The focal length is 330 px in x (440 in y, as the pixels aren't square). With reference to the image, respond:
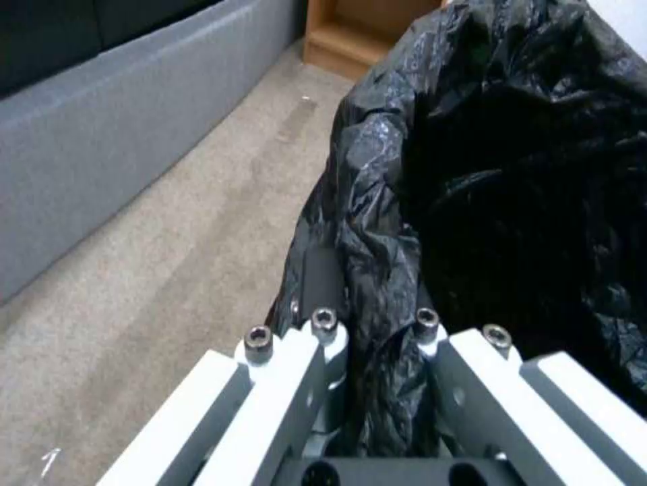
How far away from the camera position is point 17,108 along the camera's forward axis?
386 millimetres

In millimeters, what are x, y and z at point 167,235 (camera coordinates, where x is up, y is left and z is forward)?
(7, 268, 558)

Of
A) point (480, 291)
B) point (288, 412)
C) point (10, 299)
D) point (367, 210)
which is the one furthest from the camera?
point (10, 299)

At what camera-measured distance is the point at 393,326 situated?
95mm

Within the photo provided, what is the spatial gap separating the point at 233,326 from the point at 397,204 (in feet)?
1.353

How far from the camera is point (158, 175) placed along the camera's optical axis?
0.627 meters

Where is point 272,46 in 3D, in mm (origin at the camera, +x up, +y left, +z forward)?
(425, 151, 957)

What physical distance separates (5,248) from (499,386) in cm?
55.6

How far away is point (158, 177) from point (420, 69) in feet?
1.967

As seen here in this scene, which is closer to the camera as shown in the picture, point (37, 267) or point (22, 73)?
point (22, 73)

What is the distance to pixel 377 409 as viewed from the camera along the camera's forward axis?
8.9cm

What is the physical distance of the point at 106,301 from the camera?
467 millimetres

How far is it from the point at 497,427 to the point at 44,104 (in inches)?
21.15

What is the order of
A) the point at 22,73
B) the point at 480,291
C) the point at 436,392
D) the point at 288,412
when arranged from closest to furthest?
the point at 288,412, the point at 436,392, the point at 480,291, the point at 22,73

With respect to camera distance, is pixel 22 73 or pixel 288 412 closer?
pixel 288 412

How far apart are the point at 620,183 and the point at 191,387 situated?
8.90 inches

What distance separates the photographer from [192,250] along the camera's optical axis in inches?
21.66

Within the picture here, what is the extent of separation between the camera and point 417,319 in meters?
0.093

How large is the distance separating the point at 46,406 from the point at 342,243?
44.7 centimetres

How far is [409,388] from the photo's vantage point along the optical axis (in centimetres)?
8.7

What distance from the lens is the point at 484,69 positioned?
0.165 m

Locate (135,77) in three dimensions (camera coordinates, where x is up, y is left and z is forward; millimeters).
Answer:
(194, 300, 516)
